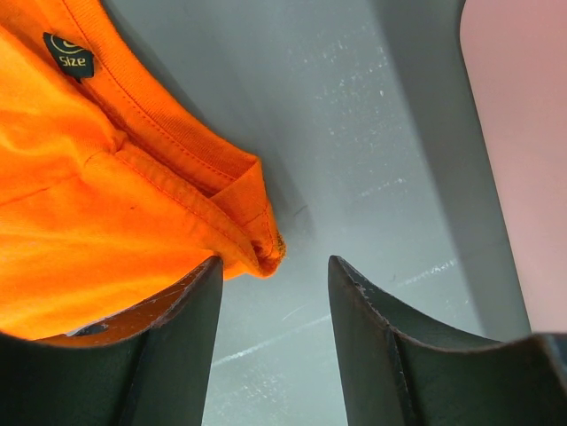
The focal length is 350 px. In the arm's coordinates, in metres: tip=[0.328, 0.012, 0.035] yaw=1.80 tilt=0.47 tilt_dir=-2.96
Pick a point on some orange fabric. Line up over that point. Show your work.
Orange fabric: at (120, 193)
Where the gripper would land: (274, 253)
Offset right in the picture ≈ -0.062 m
Offset up in the picture ≈ 0.031 m
Picture right, in the arm's axes = (cos(yaw), sin(yaw)) = (cos(1.80), sin(1.80)) = (-0.227, 0.974)
Picture up, in the arm's axes = (-sin(yaw), cos(yaw)) = (-0.974, -0.227)
Move = offset right · picture right + offset up · picture up = -0.062 · (-0.227, 0.974) + 0.031 · (-0.974, -0.227) = (-0.016, -0.067) m
New position = tip + move = (0.328, 0.012) + (-0.016, -0.067) = (0.312, -0.055) m
Distance to move = √((-0.016)² + (-0.067)²) = 0.069 m
Already lined up (within 0.02 m)? 0.069 ≥ 0.02, so no
